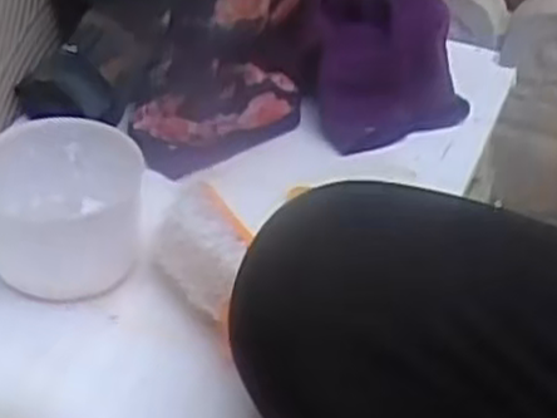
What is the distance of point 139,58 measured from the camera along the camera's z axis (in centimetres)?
73.7

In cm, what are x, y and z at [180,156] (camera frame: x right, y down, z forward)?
(-7.7, -4.1, 72.5)

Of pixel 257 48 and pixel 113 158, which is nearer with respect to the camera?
pixel 113 158

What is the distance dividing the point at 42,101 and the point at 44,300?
19.7 centimetres

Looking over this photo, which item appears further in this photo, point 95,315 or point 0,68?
point 0,68

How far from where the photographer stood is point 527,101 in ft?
3.10

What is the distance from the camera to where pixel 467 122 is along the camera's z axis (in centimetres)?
77.9

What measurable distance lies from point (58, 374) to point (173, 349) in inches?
2.75

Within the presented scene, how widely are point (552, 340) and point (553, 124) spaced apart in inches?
23.34

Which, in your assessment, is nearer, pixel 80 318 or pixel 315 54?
pixel 80 318

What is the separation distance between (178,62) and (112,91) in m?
0.09

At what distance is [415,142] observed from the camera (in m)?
0.75

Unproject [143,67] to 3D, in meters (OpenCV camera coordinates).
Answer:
(-0.107, -0.113, 0.740)

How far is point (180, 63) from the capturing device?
30.31 inches

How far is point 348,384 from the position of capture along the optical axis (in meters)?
0.41

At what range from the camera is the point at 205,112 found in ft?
2.40

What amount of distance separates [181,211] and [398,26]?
0.26 m

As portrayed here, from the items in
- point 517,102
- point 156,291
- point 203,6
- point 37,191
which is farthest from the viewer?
point 517,102

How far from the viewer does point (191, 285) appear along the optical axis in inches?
22.77

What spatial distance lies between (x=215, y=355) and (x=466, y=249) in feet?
0.61

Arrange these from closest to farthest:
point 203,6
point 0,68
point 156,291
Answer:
point 156,291 < point 0,68 < point 203,6

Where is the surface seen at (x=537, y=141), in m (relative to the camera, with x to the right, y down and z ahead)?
(0.265, -0.069, 0.980)

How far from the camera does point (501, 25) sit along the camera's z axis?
95.7 centimetres
